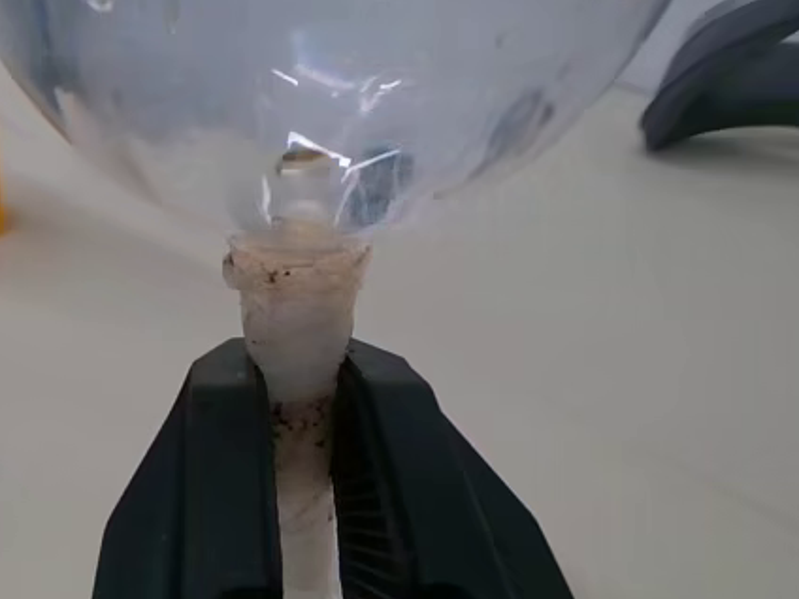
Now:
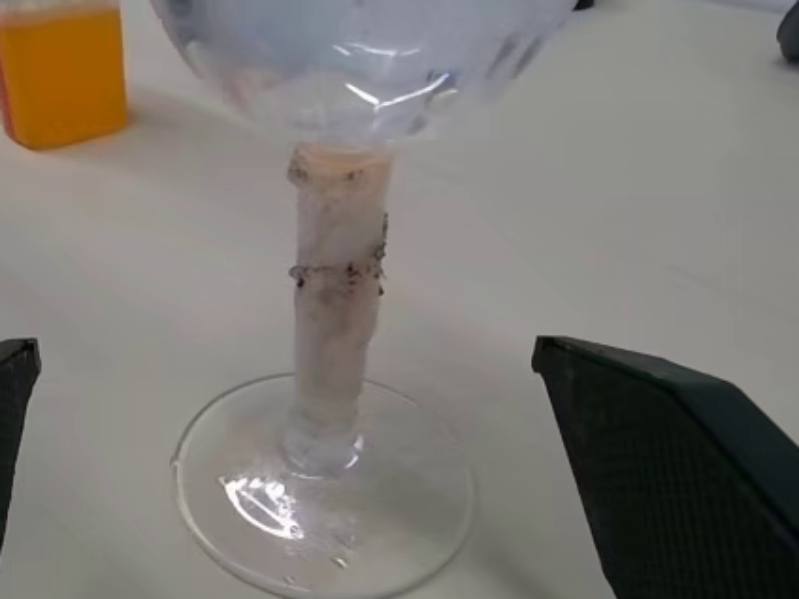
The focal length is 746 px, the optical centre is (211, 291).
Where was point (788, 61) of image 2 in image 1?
[651, 150]
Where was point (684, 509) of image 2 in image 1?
on the gripper
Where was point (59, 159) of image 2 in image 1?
out of view
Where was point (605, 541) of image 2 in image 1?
on the gripper
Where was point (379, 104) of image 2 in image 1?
moved
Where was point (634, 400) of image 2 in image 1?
on the gripper
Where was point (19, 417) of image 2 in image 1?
on the gripper
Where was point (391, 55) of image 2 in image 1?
moved
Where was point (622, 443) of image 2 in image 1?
on the gripper
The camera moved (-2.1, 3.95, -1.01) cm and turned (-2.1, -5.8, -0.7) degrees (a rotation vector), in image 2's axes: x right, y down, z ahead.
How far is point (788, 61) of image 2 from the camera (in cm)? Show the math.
Match in image 1: (651, 150)
Lens distortion: too large to triangulate
Depth ≈ 44.1 cm
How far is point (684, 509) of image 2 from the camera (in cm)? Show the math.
Match in image 1: it moves with the camera, so can't triangulate
Depth ≈ 7.0 cm
